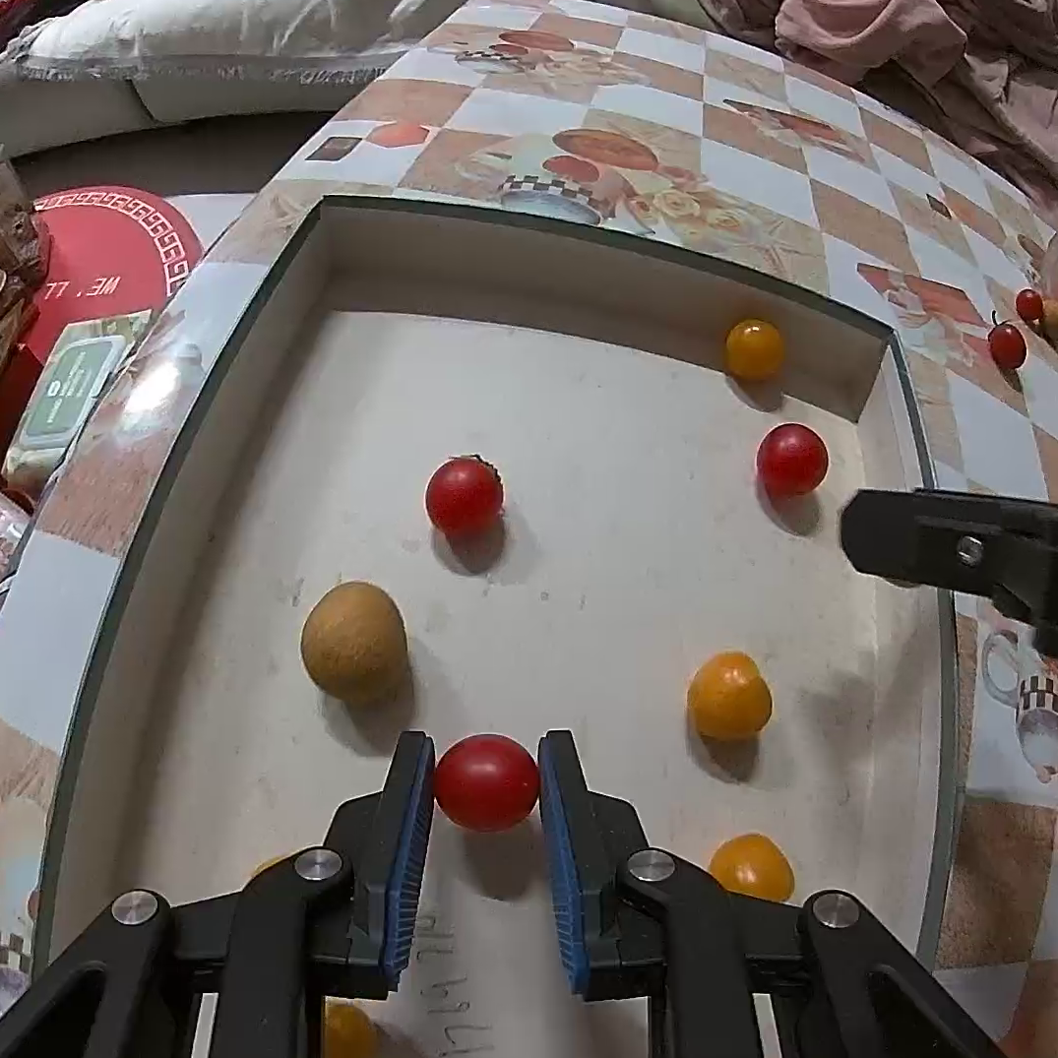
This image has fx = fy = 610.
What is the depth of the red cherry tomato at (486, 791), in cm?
11.9
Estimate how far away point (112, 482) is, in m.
0.171
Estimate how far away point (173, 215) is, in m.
0.486
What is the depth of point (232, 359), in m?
0.150
